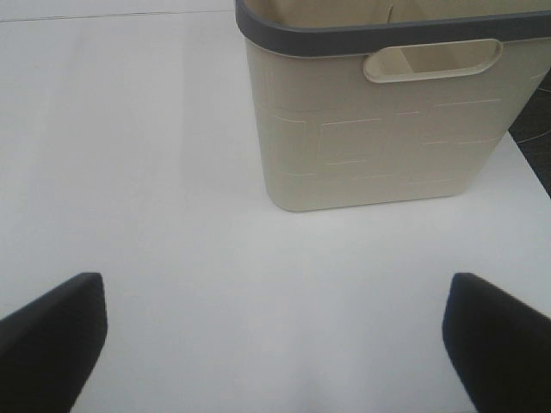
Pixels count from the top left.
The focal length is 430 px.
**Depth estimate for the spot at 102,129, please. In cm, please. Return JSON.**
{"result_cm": 50.8}

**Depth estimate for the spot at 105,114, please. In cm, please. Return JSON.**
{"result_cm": 52.4}

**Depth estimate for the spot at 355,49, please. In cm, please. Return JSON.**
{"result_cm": 25.4}

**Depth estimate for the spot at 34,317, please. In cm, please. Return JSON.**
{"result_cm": 9.0}

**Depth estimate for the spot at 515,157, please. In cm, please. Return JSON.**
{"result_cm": 47.8}

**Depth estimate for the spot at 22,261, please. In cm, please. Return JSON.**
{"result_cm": 39.9}

